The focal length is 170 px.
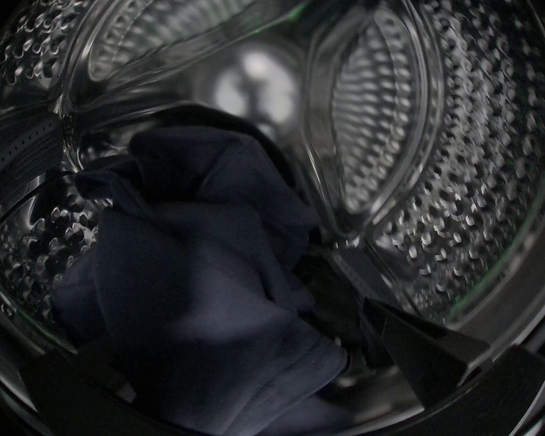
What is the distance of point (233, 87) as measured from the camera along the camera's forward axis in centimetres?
11.8

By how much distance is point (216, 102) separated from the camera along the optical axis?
4.91 inches

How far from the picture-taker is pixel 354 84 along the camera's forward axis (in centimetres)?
14.0

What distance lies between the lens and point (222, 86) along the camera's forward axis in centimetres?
11.7

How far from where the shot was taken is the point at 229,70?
4.28 inches

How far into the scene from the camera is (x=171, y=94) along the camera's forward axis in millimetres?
116

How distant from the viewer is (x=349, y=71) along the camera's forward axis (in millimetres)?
128
